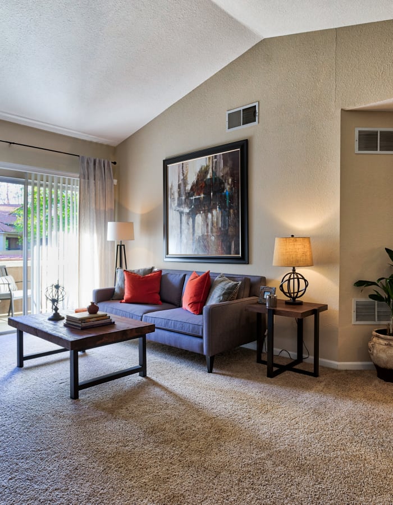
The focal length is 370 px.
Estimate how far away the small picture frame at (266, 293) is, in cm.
368.6
